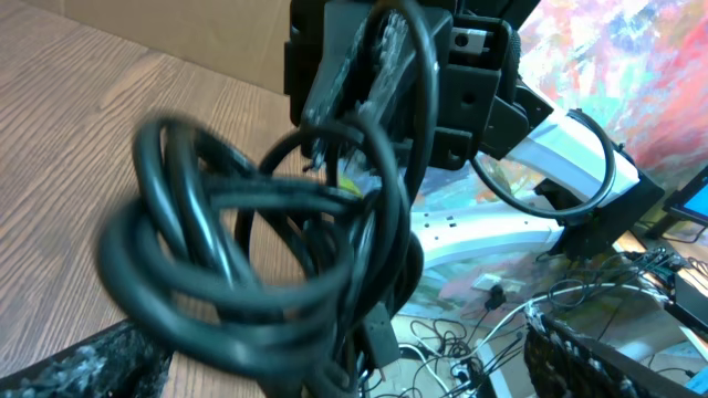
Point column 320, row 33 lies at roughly six inches from the camera.
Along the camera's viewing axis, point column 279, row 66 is thirty-two inches out.
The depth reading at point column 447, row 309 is sixty-four inches.
